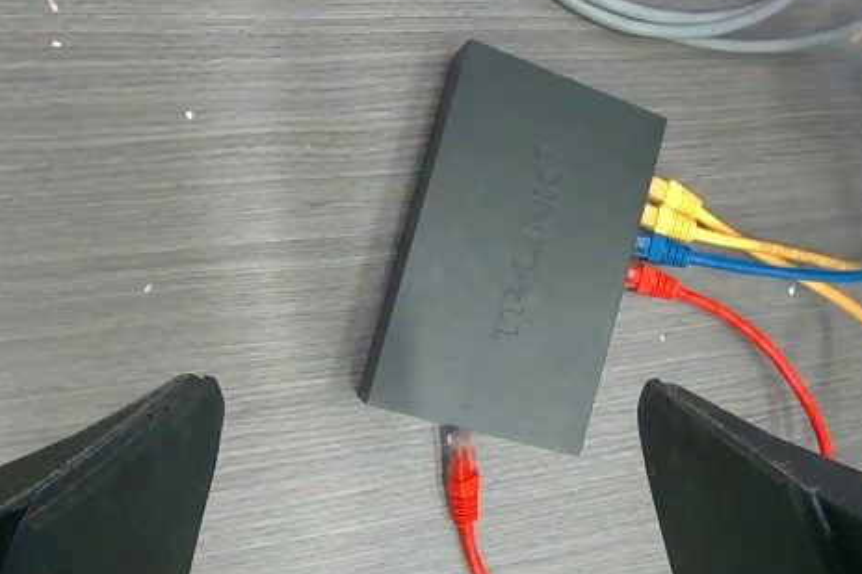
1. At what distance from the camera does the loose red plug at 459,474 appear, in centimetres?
31.9cm
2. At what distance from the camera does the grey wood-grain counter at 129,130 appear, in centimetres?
29.1cm
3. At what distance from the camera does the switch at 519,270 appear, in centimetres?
31.1cm
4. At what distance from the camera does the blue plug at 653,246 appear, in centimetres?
33.7cm
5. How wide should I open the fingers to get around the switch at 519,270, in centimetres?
10.0cm
